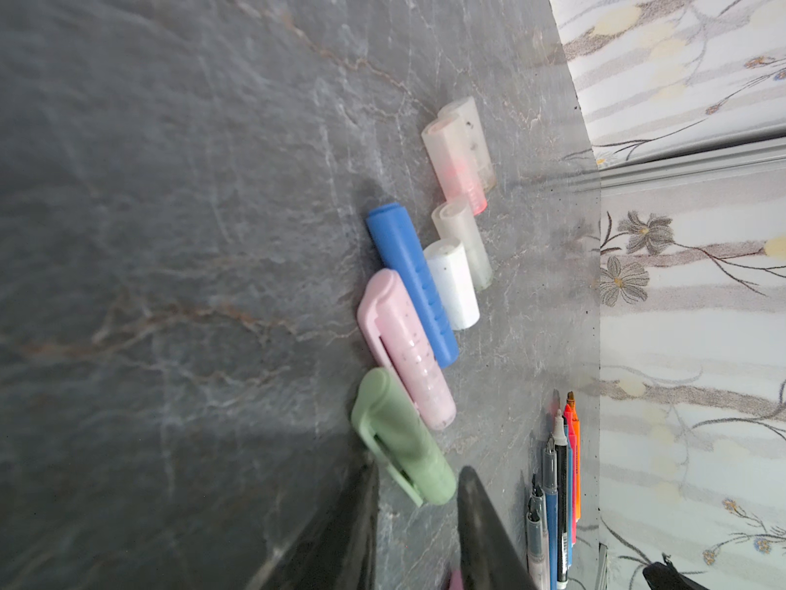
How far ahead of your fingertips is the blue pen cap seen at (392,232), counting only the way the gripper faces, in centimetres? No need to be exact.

approximately 3 centimetres

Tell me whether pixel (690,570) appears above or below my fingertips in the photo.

below

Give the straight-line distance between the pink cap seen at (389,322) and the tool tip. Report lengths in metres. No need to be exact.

approximately 0.04 metres

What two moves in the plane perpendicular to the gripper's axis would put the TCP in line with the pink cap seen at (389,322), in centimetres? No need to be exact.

left: 1 centimetre, up: 4 centimetres

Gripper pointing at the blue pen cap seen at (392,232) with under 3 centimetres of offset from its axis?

no

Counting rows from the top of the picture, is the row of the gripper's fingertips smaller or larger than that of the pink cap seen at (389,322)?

larger

